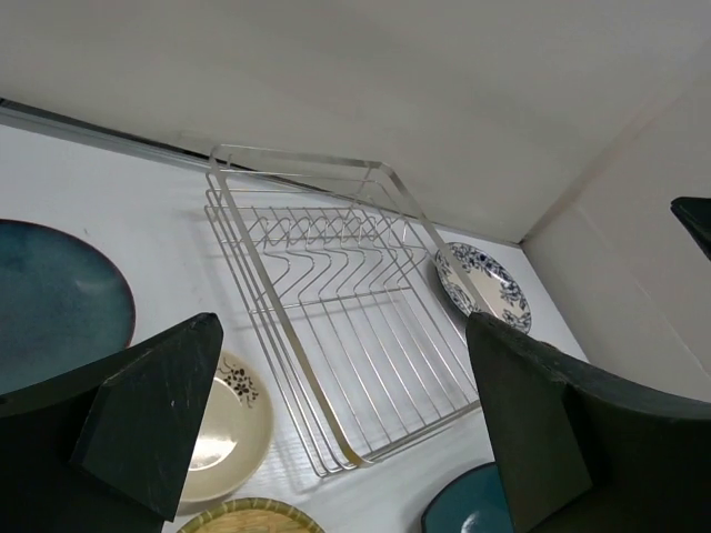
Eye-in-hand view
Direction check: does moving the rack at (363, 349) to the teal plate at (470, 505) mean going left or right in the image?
right

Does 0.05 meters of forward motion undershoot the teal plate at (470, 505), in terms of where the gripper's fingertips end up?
no

